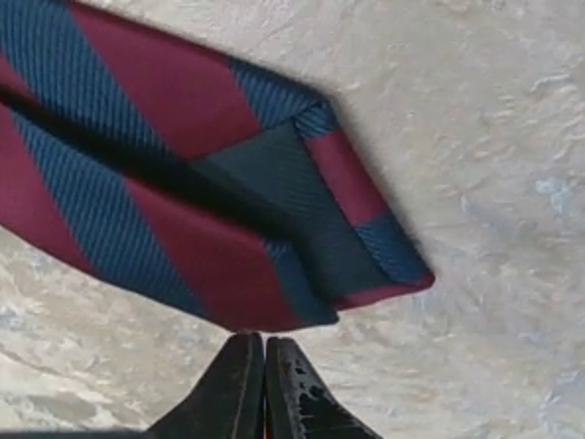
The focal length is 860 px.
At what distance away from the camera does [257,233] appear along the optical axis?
178 mm

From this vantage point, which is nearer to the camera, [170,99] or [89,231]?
[170,99]

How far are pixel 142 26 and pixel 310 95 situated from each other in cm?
3.4

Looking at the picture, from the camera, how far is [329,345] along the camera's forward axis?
0.673ft

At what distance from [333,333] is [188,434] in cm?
10.8

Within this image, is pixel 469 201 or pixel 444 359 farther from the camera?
pixel 444 359

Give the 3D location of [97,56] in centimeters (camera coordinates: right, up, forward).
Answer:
(-3.7, 3.1, 16.1)

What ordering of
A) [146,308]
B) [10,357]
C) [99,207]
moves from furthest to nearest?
[10,357] → [146,308] → [99,207]

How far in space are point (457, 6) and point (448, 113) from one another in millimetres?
22

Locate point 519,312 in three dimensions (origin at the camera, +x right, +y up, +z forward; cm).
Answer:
(4.7, -1.9, 18.3)

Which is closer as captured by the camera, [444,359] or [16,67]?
[16,67]

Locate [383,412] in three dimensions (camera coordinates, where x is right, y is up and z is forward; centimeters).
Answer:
(2.2, -4.7, 21.8)

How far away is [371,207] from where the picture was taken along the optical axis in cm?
17.0

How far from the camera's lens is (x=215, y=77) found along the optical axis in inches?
6.21

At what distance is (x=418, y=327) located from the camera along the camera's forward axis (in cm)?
19.4

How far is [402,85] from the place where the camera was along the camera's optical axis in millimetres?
152

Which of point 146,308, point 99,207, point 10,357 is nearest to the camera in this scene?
point 99,207

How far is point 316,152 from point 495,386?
7.5 cm

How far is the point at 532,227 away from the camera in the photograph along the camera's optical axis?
0.166m

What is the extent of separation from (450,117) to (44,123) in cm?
8.1

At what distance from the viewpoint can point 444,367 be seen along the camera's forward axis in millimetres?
201

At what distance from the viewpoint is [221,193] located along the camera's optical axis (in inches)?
6.91

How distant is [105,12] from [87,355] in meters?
0.111
